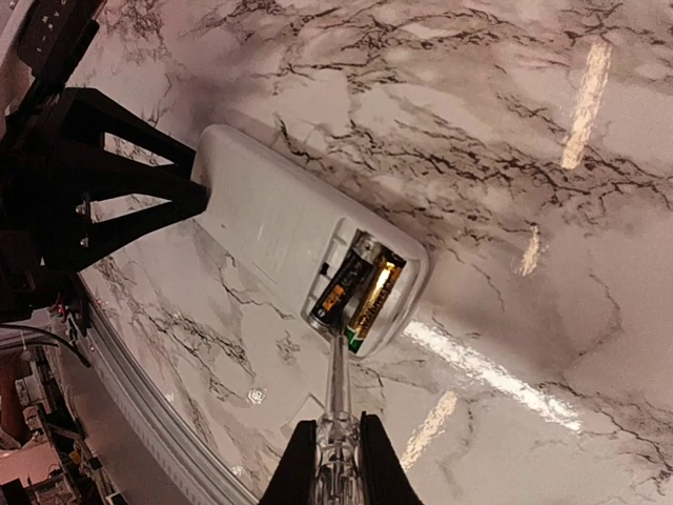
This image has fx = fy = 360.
spatial distance the spot at pixel x=318, y=49 to the spot at pixel x=149, y=113 (millimeters): 162
measured distance the spot at pixel x=449, y=341 to the spot at pixel x=353, y=372 (millimeters): 49
far object the spot at pixel x=340, y=396 vs the spot at pixel x=353, y=372: spot at pixel x=353, y=372
range to the spot at pixel x=483, y=195 (millimeters): 116
the spot at pixel x=149, y=113 z distance from camera (millimeters): 241
closer to camera (the spot at pixel x=318, y=49 vs the spot at pixel x=526, y=438): spot at pixel x=526, y=438
depth reading for the spot at pixel x=449, y=341 (millimeters): 129
